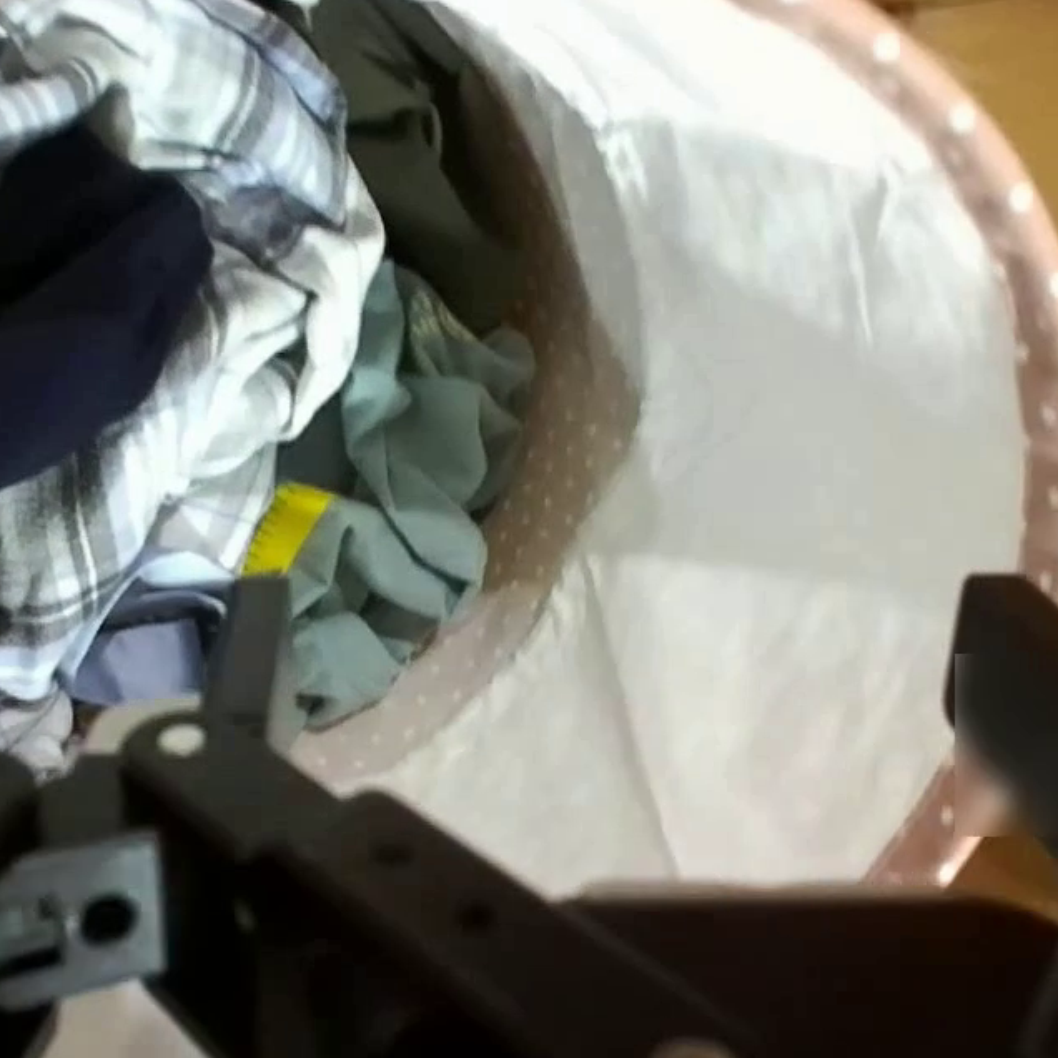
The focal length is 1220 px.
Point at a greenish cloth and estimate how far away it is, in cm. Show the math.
Pixel: (390, 559)
Endpoints: (350, 714), (452, 315)
Size in pixels = sqrt((452 - 350)^2 + (714 - 315)^2) = 412 px
Real size: about 17.2 cm
Distance from the camera = focal length * real size / size in pixels = 1220 * 17.2 / 412 = 50.9 cm
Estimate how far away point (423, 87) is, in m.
0.49
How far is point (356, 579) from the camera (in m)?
0.49
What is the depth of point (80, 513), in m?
0.32
